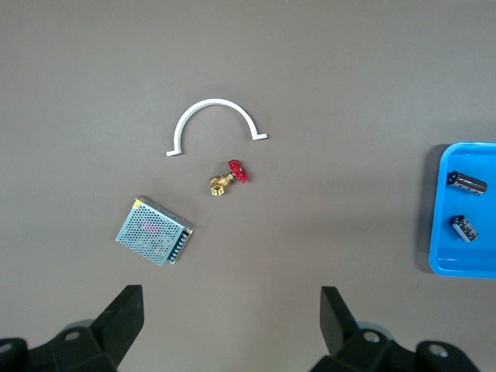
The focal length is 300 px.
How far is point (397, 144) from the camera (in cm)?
59.2
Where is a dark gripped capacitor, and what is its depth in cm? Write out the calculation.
Pixel: (459, 222)
Edges: (454, 217), (473, 240)
Span in the image = √((473 − 454)² + (240 − 217)²) = 30 px
Physical span ≈ 5.5 cm
Distance = focal length × physical span / span in the image = 300 × 5.5 / 30 = 55.0 cm
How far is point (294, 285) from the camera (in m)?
0.64
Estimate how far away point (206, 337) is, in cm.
66.8
